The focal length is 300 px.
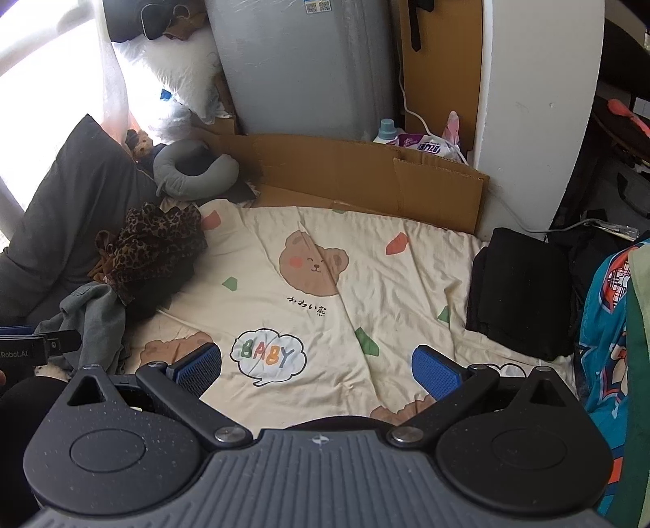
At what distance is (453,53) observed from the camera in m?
0.637

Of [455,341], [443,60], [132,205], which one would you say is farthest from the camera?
[132,205]

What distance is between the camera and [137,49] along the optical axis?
0.649 meters

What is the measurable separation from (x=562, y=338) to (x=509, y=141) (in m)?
0.439

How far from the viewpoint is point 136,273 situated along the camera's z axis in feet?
2.193

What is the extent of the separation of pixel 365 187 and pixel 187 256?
1.738 ft

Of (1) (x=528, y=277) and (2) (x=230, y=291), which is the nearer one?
(1) (x=528, y=277)

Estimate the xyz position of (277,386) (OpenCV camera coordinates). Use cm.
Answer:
(-9.0, 23.1, 57.7)

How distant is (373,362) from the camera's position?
57.7cm

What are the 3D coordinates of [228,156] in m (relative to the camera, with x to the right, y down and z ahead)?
(-0.321, -0.401, 0.956)

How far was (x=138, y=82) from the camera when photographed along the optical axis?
759 mm

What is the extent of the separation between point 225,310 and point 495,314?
2.049ft

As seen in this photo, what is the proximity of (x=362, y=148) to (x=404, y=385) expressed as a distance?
57.6 centimetres

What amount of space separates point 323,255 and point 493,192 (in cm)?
45.9

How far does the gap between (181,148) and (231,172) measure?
0.225 meters

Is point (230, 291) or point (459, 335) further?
point (230, 291)

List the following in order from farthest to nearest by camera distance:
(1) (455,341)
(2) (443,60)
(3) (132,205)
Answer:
(3) (132,205) → (2) (443,60) → (1) (455,341)

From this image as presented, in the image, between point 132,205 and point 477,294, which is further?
point 132,205

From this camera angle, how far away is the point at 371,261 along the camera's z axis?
74.0 cm

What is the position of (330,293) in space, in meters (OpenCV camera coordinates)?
(0.020, 0.049, 0.701)

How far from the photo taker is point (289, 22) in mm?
561

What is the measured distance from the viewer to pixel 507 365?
505mm

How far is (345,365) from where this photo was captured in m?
0.578
